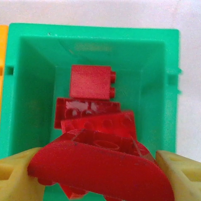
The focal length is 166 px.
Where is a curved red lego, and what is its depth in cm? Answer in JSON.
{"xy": [91, 160], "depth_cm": 6.3}
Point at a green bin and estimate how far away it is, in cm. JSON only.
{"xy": [23, 83], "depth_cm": 12.4}
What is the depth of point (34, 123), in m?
0.144
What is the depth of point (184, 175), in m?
0.067
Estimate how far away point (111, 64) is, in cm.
16.8
